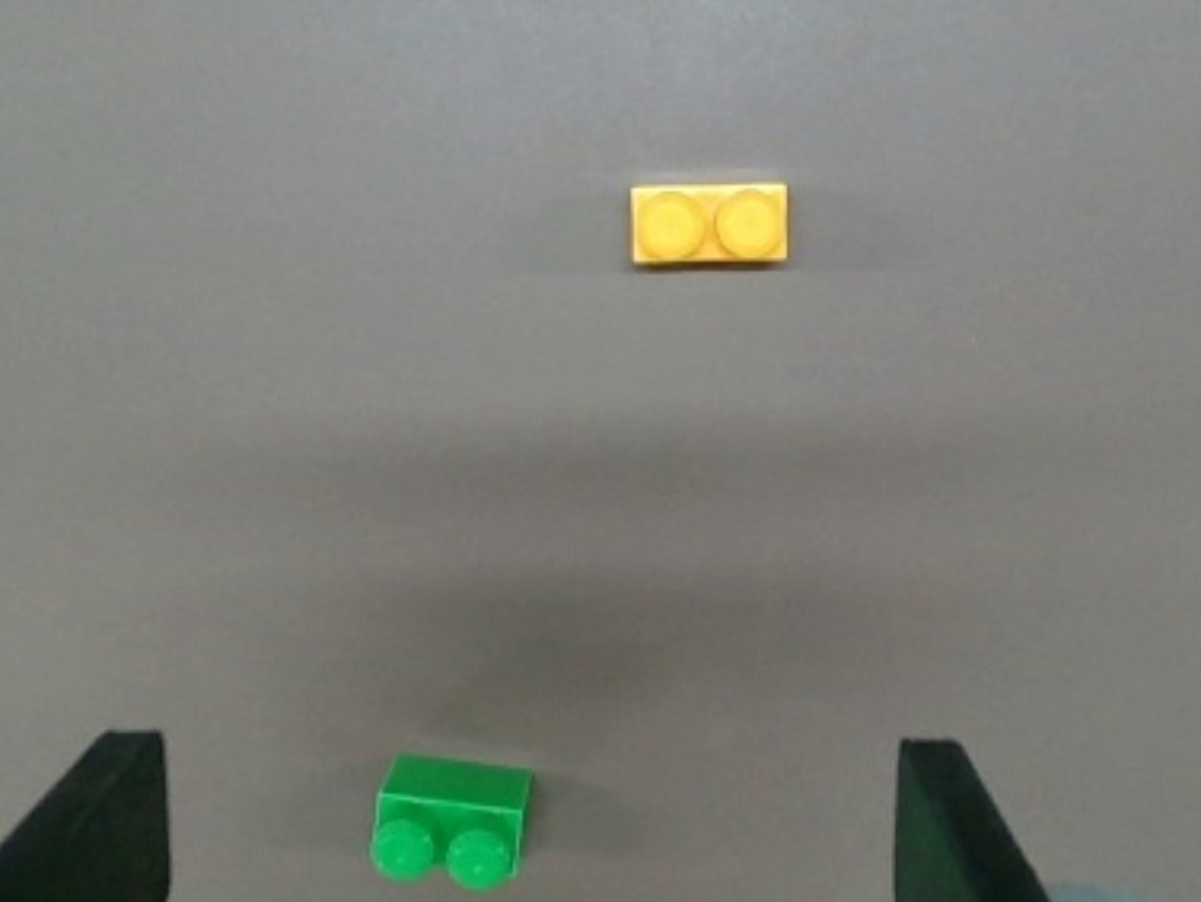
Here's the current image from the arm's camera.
[request] From the green brick seen at (447, 811), is the small two-stud yellow block seen at (692, 221) down or up in the frame?
[reply] up
[request] Which horizontal direction in the frame leads the green brick seen at (447, 811) to the small two-stud yellow block seen at (692, 221)?
[reply] right
[request] is the green brick seen at (447, 811) narrow enough for a gripper opening of 2 inches?
[reply] no
[request] Is the small two-stud yellow block seen at (692, 221) too wide to grasp if the fingers open to 2 inches?
[reply] no
